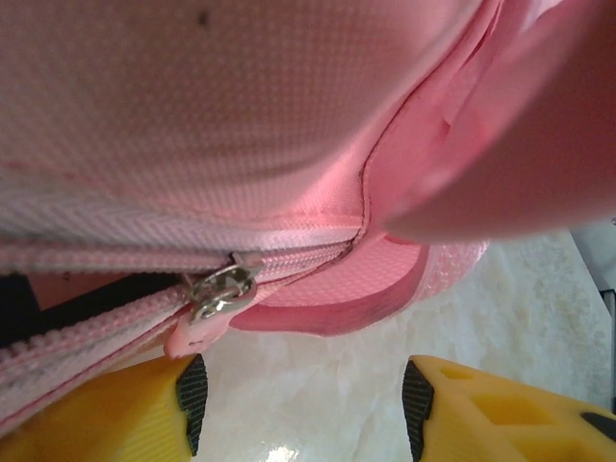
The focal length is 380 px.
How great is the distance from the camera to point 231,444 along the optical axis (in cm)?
12.6

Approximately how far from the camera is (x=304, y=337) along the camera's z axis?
15.9 cm

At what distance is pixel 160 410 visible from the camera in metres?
0.064

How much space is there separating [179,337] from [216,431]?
0.231 ft

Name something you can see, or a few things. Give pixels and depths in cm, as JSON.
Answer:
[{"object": "pink fabric backpack", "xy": [241, 115], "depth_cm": 5.0}]

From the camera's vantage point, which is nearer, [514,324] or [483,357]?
[483,357]

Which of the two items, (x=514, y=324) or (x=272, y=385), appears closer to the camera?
(x=272, y=385)

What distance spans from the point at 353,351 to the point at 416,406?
0.328 feet

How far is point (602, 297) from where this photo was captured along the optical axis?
0.563 m

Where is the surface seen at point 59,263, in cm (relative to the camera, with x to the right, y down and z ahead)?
(-2.9, 0.4, 4.6)

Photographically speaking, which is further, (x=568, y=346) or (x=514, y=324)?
(x=568, y=346)

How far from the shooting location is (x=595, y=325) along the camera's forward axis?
454 millimetres

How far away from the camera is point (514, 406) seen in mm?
64

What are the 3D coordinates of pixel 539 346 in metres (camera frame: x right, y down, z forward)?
(0.203, 0.096, 0.320)

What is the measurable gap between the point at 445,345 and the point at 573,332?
26.0cm

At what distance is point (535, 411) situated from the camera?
0.062 m

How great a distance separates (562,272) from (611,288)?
0.736ft

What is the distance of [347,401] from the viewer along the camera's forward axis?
0.537 ft
